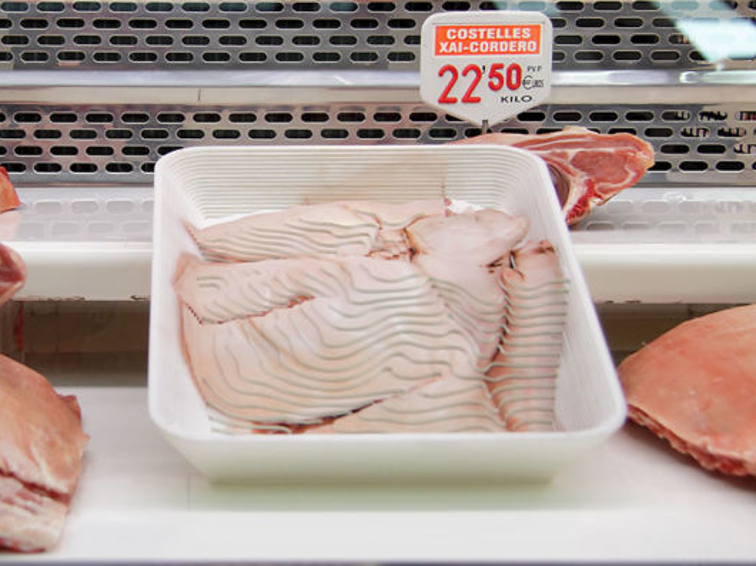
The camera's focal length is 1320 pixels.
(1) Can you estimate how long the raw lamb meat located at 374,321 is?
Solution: 21.7 centimeters
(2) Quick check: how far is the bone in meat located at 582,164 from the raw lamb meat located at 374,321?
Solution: 26.3 centimeters
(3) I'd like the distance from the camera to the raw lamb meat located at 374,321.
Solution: 74.1 centimeters
